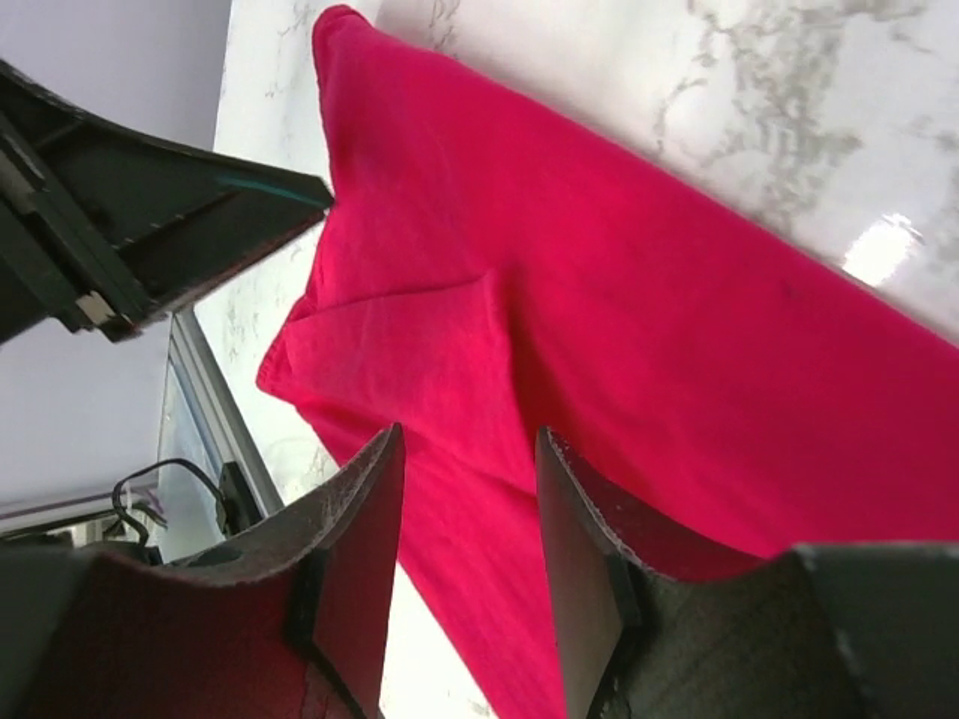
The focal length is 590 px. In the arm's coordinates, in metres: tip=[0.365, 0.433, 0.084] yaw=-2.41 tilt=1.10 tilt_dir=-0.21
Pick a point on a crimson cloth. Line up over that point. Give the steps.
Crimson cloth: at (517, 277)
Going straight down, the gripper lands at: (608, 417)
Error right in the image ≈ -0.036 m
Error up in the image ≈ 0.047 m
Image right, in the arm's axes = (cos(yaw), sin(yaw)) = (cos(-2.41), sin(-2.41)) = (-0.744, -0.668)
Image up, in the arm's axes = (-sin(yaw), cos(yaw)) = (0.668, -0.744)
Move = error right × image right + error up × image up = -0.036 × (-0.744, -0.668) + 0.047 × (0.668, -0.744) = (0.058, -0.011) m
Goal = tip + move = (0.365, 0.433) + (0.058, -0.011) = (0.423, 0.422) m
Length of the move = √(0.058² + (-0.011)²) = 0.059 m
Lined up before moving (within 0.02 m)? 0.059 ≥ 0.02, so no
